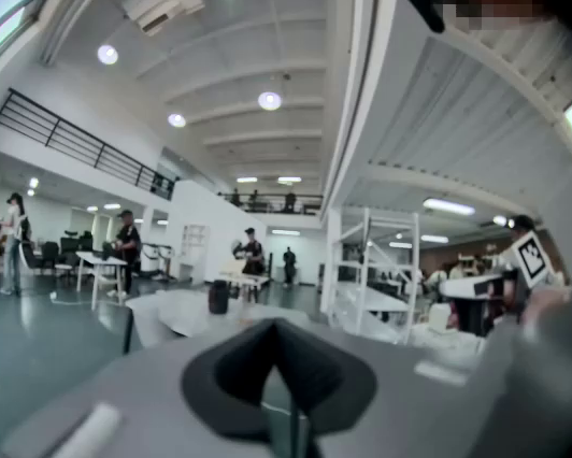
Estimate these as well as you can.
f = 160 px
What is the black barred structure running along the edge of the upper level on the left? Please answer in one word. Railing
From where this photo was taken, how far away is the surface at (349, 239) in meters? 2.74 m
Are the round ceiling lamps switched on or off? Switched on
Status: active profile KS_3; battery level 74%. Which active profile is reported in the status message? The reported active profile is KS_3.
Need depth of the spot at pixel (218, 296) from the camera. Use meters. 0.89 m
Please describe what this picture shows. The picture shows a wide-angle view of a large, bright indoor workspace with a high ceiling, an upper level with railings, and several people standing near tables, with a dark gripper in the foreground.
